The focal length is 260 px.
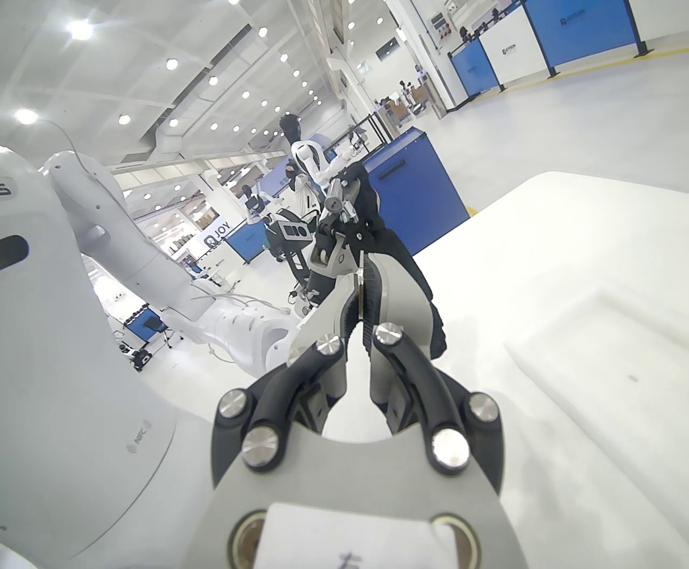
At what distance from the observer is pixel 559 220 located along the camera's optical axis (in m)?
0.51

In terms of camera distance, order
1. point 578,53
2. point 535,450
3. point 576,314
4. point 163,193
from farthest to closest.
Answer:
point 163,193 → point 578,53 → point 576,314 → point 535,450

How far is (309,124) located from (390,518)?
710.8cm

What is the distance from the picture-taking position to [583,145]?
1761mm

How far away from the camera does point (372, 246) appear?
29.4 centimetres

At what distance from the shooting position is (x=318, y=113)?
238.77 inches

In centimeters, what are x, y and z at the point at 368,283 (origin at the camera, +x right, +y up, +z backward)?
(1.1, -0.4, -11.4)

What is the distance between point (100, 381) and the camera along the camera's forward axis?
10.68 inches

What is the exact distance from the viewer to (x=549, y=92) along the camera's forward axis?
2.91 meters

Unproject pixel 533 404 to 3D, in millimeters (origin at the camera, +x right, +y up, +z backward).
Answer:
(234, -161, -306)

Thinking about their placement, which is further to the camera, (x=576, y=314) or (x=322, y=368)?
(x=576, y=314)

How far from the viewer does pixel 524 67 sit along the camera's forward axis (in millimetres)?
3741

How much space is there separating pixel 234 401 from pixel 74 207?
0.49 meters

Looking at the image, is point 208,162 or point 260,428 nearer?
point 260,428

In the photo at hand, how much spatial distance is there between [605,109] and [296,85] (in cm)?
586.2

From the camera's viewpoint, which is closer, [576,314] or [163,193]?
[576,314]

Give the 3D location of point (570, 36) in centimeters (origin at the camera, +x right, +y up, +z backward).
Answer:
(273.5, 285.7, -273.9)

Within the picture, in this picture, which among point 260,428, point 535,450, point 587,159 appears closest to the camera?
point 260,428

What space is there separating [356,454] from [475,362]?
40.7 centimetres

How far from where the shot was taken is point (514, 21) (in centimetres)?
331.2

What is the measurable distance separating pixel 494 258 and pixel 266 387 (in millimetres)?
595

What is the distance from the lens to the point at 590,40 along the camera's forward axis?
8.390 ft

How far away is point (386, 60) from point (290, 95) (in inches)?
94.66
